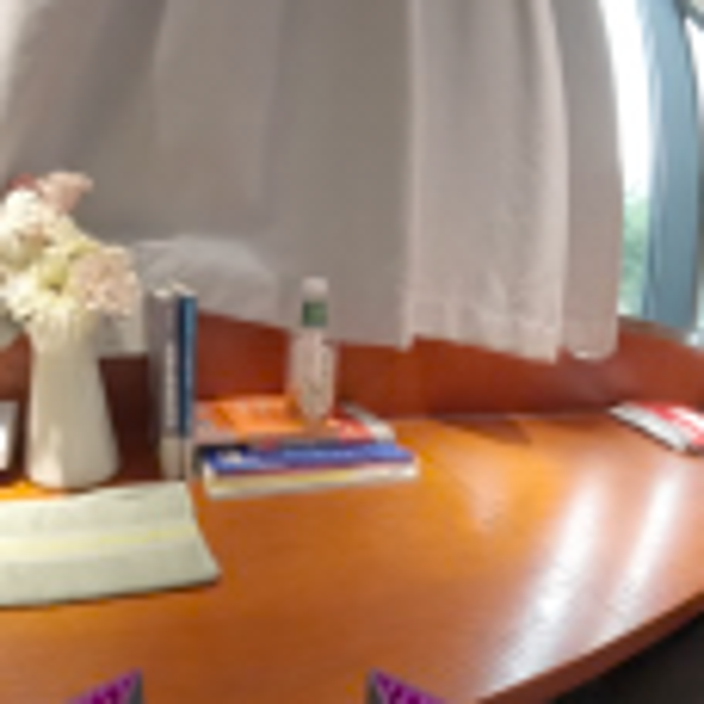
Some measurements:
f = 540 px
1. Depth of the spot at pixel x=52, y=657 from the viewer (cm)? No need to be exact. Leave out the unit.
33
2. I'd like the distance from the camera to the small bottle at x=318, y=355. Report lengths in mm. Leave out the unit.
733
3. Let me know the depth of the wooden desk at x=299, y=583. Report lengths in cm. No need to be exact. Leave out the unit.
48
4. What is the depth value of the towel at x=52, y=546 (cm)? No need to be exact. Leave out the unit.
47
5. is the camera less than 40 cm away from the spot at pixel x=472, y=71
no
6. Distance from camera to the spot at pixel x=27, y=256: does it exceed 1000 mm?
no
